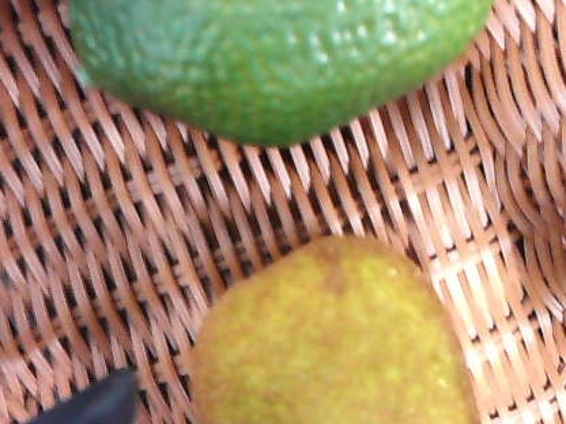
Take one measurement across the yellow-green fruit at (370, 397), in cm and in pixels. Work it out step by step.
Physical size ≈ 5.6 cm
Opposite edges: (195, 397), (472, 397)
Apparent size = 472 - 195 = 277 px
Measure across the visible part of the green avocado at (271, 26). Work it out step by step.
Physical size ≈ 7.5 cm
Opposite edges: (68, 26), (482, 26)
Apparent size = 482 - 68 = 414 px
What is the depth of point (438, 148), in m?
0.15
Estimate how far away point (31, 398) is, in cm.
15.9
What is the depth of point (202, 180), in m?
0.16
